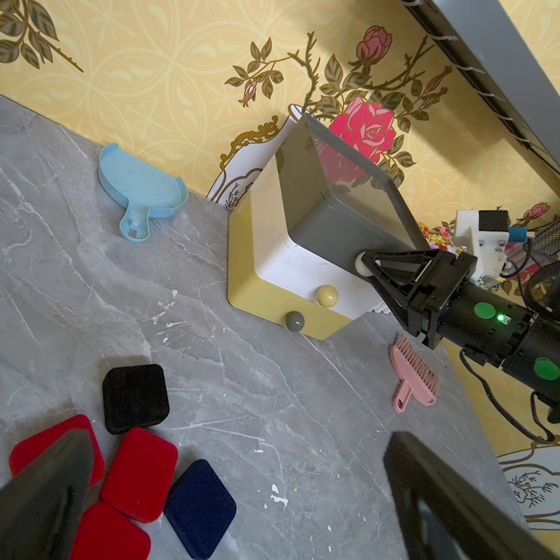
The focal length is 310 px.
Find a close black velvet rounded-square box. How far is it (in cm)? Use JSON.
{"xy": [135, 393], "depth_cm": 30.7}
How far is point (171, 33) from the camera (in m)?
0.426
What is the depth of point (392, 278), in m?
0.340
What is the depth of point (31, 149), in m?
0.425
